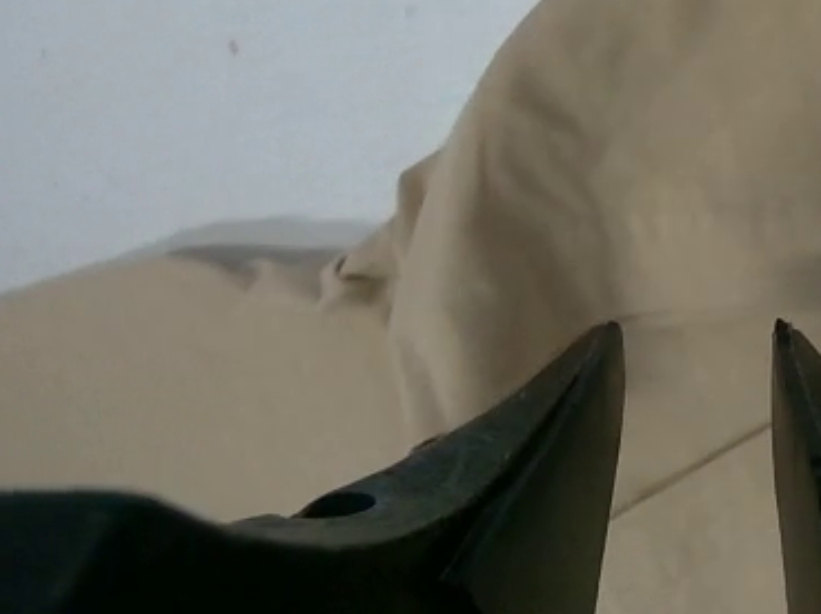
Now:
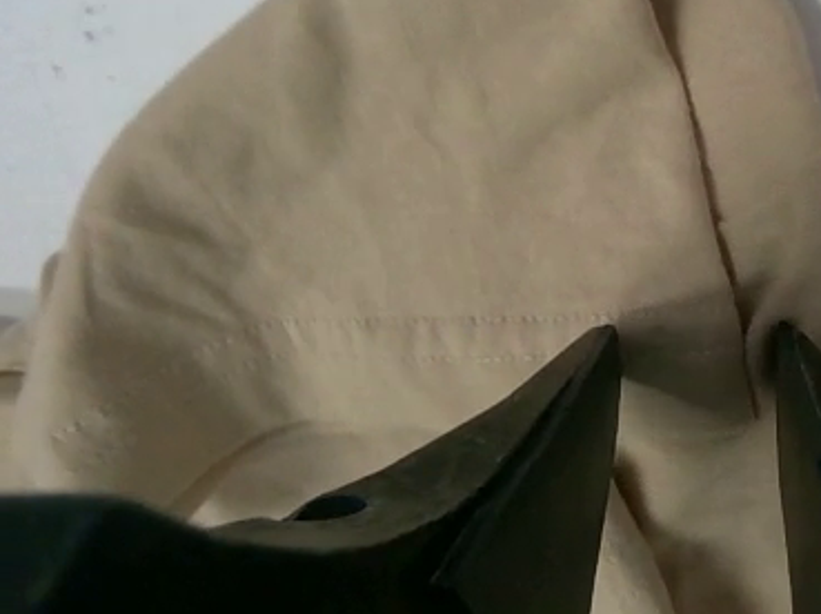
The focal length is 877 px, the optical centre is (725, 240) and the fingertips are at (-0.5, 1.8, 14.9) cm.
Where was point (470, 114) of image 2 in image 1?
out of view
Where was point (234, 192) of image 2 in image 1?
[605, 85]
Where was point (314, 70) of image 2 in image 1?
out of view
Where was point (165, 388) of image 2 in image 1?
[531, 268]
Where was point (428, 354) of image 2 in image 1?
[776, 230]
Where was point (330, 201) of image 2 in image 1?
[689, 90]
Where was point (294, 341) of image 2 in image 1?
[635, 231]
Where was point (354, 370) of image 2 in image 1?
[697, 252]
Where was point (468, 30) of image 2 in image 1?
out of view
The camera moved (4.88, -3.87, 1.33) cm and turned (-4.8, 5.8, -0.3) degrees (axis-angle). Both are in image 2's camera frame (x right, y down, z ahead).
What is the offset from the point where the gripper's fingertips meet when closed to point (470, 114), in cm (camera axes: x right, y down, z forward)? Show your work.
Match in image 1: out of view, so can't triangulate
Depth ≈ 15.1 cm
Right of the camera = (x − centre x) × depth ÷ focal length = (470 − 725) × 15.1 ÷ 877 = -4.4 cm
Down from the camera = (y − centre y) × depth ÷ focal length = (114 − 240) × 15.1 ÷ 877 = -2.2 cm
Offset = (right, down, depth) − fingertips = (-4.4, -2.2, 15.1) − (-0.5, 1.8, 14.9) = (-3.9, -4.0, 0.2) cm
Would the fingertips close on that exact spot? no
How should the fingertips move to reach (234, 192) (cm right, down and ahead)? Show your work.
Match in image 1: (605, 85)
Lens distortion: small
Without the rotation = (605, 85) rotated by (4.8, -5.8, 0.3) degrees = (511, 3)
Shift in x = 511 − 234 = 277 px
Pixels from centre = 511 − 725 = -214 px
Depth = (focal length × move right − pixels from centre × move ahead) ÷ shift = (877 × 4.88 − (-214) × 1.33) ÷ 277 = (4279.76 − (-284.62)) ÷ 277 = 4564.38 ÷ 277 = 16.5 cm
Right of the camera = (x − centre x) × depth ÷ focal length = (234 − 725) × 16.5 ÷ 877 = -9.2 cm
Down from the camera = (y − centre y) × depth ÷ focal length = (192 − 240) × 16.5 ÷ 877 = -0.9 cm
Offset = (right, down, depth) − fingertips = (-9.2, -0.9, 16.5) − (-0.5, 1.8, 14.9) = (-8.7, -2.7, 1.6) cm
Would the fingertips close on that exact spot? no
